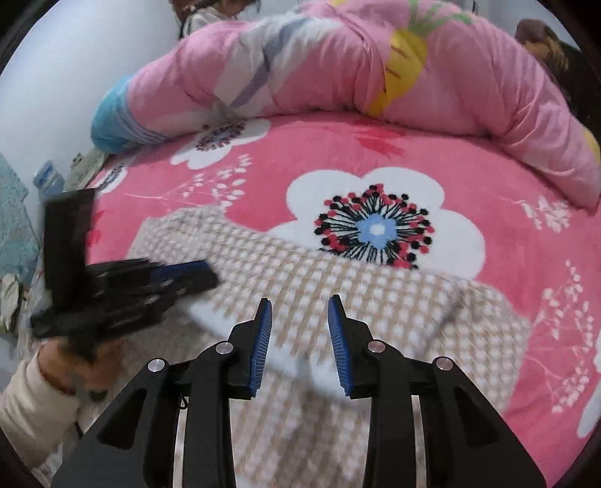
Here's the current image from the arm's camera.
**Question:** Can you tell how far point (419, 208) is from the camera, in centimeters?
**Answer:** Approx. 23.7 centimeters.

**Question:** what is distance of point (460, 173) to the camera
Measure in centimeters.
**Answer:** Approx. 25.7 centimeters.

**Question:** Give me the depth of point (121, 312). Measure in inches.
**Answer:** Approx. 4.5 inches.

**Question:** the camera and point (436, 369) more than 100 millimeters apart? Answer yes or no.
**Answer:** No.

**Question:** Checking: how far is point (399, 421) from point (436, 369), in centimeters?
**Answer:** Approx. 2.8 centimeters.

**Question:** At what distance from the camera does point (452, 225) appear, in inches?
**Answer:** Approx. 8.5 inches.

